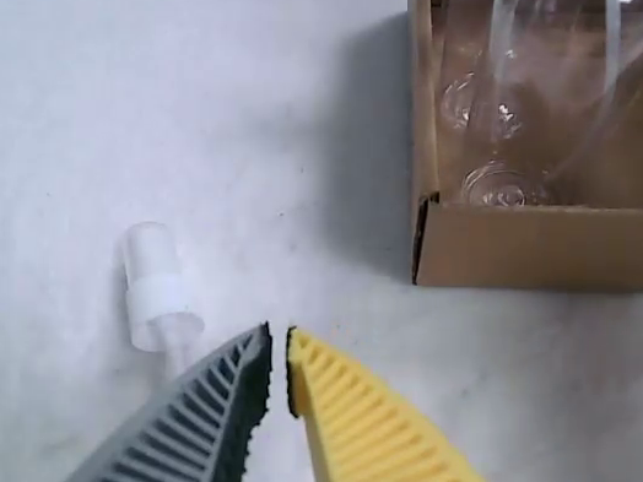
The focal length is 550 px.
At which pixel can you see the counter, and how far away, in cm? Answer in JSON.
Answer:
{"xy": [55, 98], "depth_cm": 24.4}

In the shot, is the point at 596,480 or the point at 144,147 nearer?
the point at 596,480

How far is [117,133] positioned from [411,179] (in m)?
0.123

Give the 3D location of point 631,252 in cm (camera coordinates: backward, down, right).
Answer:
(-15.8, 0.3, 8.7)

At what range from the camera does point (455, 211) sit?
15.3 cm

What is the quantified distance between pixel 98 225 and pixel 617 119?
0.656 feet

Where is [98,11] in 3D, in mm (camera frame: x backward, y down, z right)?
(-276, -113, -110)

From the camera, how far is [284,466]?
155 millimetres

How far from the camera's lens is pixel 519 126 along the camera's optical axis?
0.698 ft

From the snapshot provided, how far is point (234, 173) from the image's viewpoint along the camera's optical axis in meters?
0.214

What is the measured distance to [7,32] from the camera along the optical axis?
0.273 m

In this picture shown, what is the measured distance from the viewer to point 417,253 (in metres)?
0.175

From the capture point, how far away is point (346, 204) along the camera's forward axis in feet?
0.664

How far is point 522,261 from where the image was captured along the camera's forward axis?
0.557 ft

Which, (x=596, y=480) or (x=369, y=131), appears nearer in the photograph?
(x=596, y=480)

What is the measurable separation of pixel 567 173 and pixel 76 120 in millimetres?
197

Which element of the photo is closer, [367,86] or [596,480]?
[596,480]
